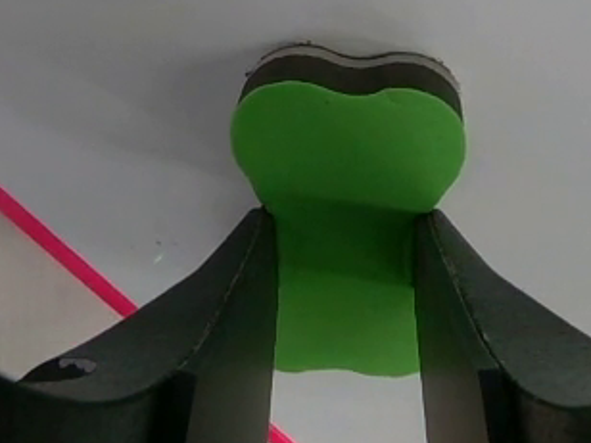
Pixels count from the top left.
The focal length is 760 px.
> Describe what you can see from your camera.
Two dark gripper fingers reach in from the bottom of the view with a green, bone-shaped object between them. Beneath is a pale whitish surface, with a pinkish-red line running diagonally across the lower left. The object has a dark layer showing along its top edge.
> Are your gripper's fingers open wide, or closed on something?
They are closed on an object held between them.
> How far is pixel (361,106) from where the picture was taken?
126 millimetres.
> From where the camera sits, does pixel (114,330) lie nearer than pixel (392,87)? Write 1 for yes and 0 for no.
1
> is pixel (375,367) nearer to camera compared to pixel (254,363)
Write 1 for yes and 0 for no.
0
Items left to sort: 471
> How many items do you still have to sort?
471 items
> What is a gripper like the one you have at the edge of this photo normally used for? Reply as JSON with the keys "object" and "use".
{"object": "gripper", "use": "grasping and holding things so they can be moved"}
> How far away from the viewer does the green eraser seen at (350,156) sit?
129 millimetres.
